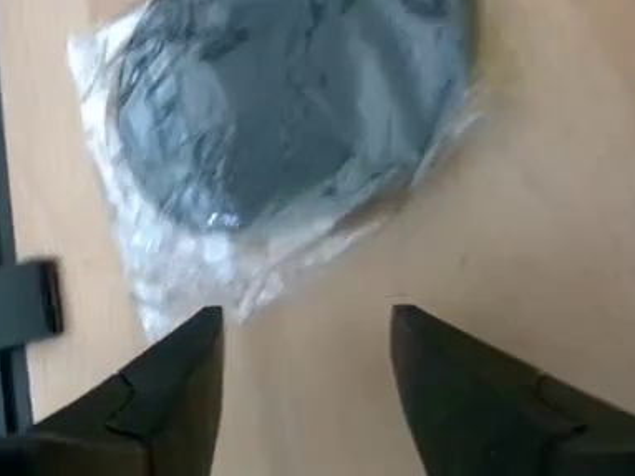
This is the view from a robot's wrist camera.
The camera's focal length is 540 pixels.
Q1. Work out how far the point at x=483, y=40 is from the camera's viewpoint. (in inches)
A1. I'd estimate 4.6 inches.

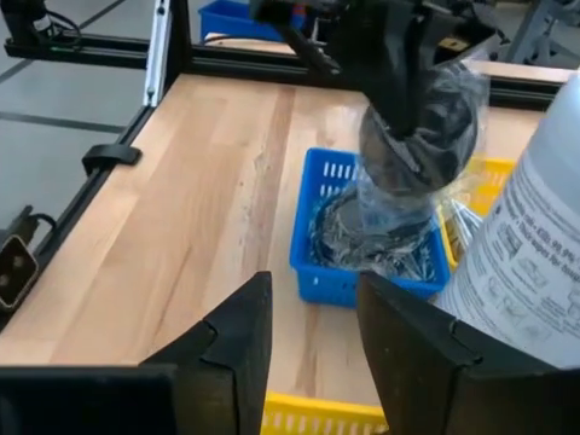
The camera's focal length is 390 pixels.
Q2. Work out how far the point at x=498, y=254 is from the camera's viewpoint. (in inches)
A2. I'd estimate 6.9 inches.

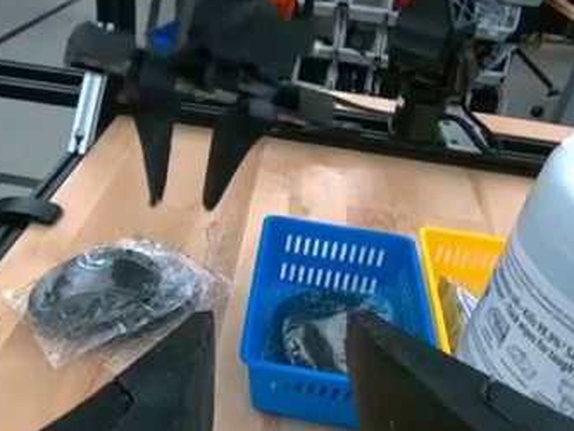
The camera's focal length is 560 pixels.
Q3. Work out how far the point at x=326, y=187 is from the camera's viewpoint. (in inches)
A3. I'd estimate 23.4 inches.

